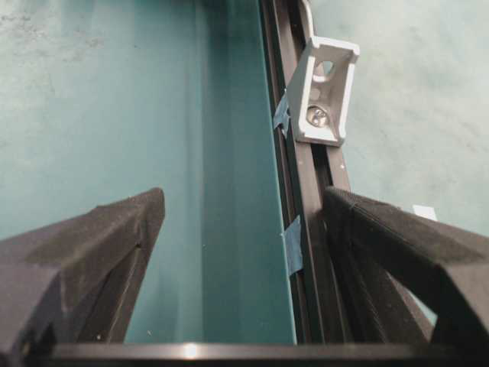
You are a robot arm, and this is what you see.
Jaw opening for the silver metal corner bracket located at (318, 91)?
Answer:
About 2.5 centimetres.
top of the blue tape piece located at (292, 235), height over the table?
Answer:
It reaches 3.0 centimetres.
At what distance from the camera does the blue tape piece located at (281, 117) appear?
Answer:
About 19.8 centimetres from the camera.
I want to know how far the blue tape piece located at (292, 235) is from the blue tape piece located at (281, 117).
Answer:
That's roughly 5.4 centimetres.
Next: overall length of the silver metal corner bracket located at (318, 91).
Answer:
Somewhere around 3.8 centimetres.
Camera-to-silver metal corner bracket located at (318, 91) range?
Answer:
19.3 centimetres or so.
